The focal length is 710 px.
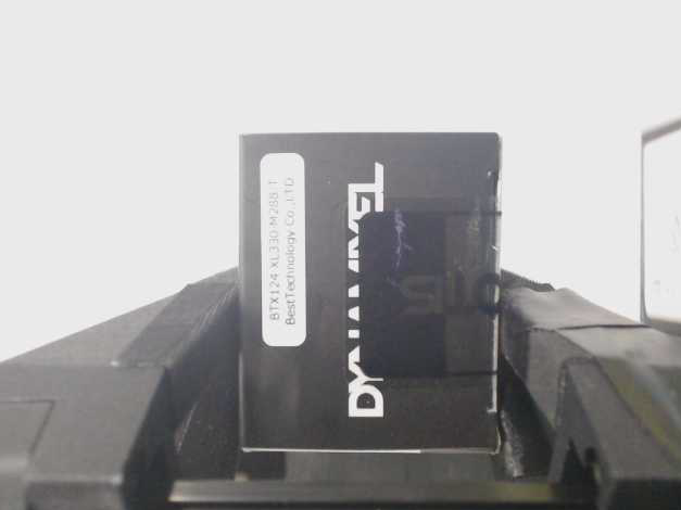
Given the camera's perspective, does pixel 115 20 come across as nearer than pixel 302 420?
No

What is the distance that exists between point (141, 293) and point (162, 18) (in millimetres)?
79

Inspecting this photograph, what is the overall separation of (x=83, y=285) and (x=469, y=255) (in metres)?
0.12

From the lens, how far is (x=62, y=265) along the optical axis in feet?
0.67

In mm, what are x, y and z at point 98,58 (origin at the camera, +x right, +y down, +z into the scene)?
(-70, -57, 203)

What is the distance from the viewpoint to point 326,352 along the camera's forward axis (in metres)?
0.13

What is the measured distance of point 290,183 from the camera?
0.423 ft

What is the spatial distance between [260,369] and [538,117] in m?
0.12

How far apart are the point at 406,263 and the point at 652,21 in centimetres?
12.9

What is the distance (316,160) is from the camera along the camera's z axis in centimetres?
12.8

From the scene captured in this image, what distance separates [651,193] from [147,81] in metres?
0.15

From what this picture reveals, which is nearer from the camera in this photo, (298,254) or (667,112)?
(298,254)

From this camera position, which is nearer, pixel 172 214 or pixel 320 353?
pixel 320 353

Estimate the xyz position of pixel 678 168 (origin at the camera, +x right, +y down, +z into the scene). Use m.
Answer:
(0.087, -0.022, 0.182)

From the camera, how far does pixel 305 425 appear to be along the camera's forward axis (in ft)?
0.43

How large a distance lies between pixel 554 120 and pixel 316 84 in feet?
0.23

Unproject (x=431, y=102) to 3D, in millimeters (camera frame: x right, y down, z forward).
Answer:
(26, -44, 204)

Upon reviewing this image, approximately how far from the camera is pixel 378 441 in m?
0.13

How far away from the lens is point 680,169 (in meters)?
0.18

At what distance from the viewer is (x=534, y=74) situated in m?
0.20

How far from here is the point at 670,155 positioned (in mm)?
186
